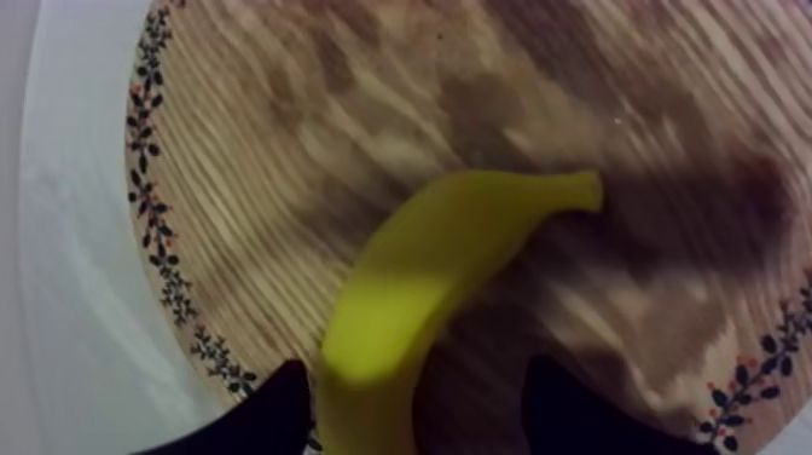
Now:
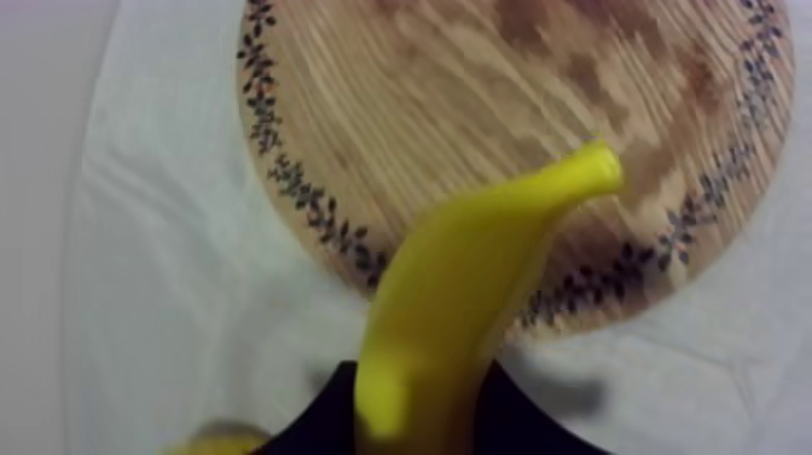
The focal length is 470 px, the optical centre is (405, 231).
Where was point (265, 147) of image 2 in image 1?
[180, 316]
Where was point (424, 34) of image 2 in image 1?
[340, 157]
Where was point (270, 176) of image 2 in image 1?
[193, 351]
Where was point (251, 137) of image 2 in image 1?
[164, 303]
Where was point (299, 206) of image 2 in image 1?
[232, 390]
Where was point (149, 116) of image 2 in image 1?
[76, 254]
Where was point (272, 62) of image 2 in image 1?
[165, 206]
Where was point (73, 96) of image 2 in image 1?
out of view
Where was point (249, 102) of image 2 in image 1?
[152, 259]
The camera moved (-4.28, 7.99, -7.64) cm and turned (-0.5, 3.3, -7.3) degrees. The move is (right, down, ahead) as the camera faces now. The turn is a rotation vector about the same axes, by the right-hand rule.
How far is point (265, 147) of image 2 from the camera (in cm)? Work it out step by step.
In image 1: (180, 316)
Lens distortion: too large to triangulate
Depth ~ 29.2 cm
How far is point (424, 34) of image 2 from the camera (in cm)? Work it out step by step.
In image 1: (340, 157)
Lens distortion: too large to triangulate
Depth ~ 25.5 cm
